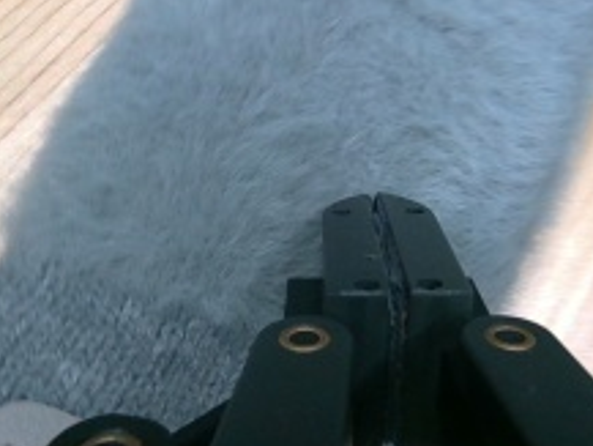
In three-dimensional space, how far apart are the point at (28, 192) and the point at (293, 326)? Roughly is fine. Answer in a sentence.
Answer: Going straight from the point at (28, 192) to the point at (293, 326) covers 8 centimeters.
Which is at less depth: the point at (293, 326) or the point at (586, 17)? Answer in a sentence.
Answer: Of the point at (293, 326) and the point at (586, 17), nearest the camera position is the point at (293, 326).
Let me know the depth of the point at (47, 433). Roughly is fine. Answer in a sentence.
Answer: Judging by eye, the point at (47, 433) is 11 centimeters from the camera.
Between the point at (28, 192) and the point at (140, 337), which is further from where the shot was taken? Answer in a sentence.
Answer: Comparing the point at (140, 337) with the point at (28, 192), the object at greater depth is the point at (28, 192).
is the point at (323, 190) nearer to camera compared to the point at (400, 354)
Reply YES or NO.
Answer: NO
